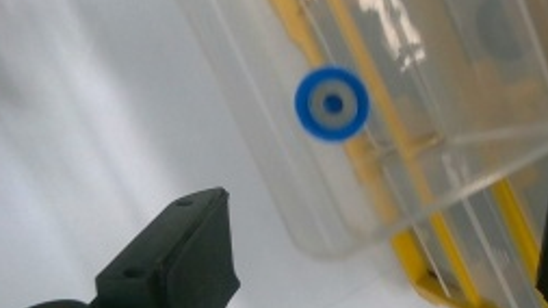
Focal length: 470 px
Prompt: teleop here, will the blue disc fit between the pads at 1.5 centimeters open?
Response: Nope

